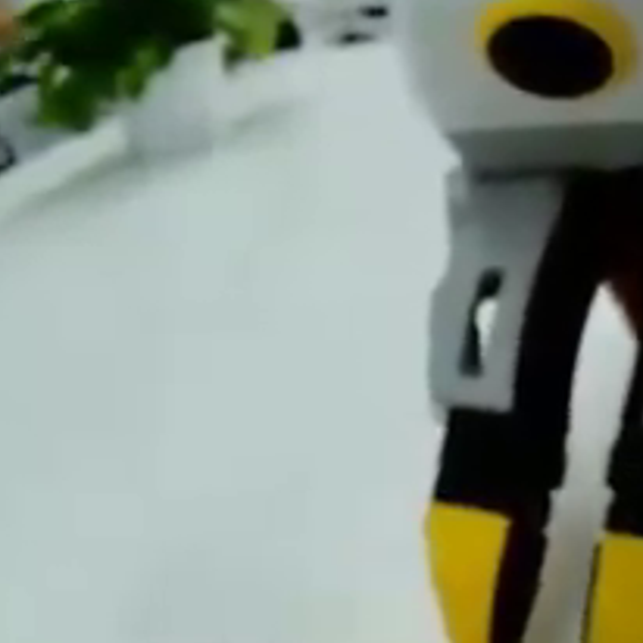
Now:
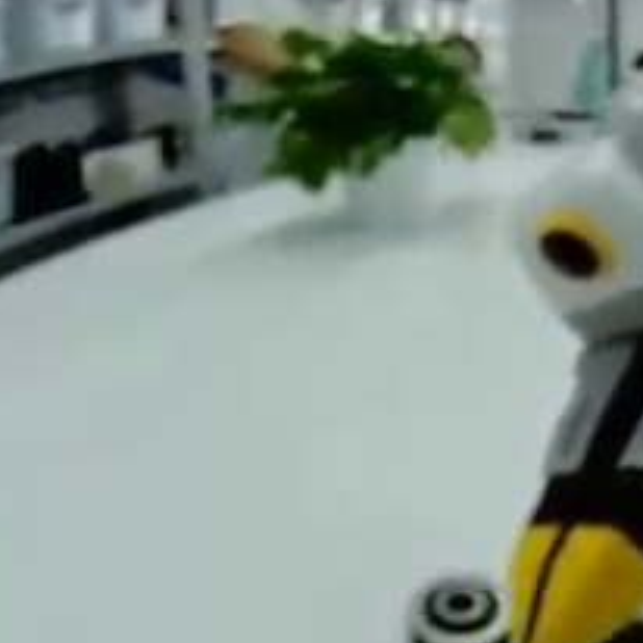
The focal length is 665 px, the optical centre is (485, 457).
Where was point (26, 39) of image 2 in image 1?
out of view
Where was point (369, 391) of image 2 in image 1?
[116, 358]
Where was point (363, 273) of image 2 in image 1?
[134, 210]
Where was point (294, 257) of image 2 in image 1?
[66, 212]
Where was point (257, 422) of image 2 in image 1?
out of view
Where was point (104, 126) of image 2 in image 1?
out of view
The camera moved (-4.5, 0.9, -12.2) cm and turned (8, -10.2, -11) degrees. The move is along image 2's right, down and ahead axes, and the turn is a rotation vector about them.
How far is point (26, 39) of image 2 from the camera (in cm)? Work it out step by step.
In image 1: out of view, so can't triangulate
Depth ≈ 141.0 cm
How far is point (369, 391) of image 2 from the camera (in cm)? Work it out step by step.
In image 1: (116, 358)
Lens distortion: too large to triangulate
Depth ≈ 46.3 cm
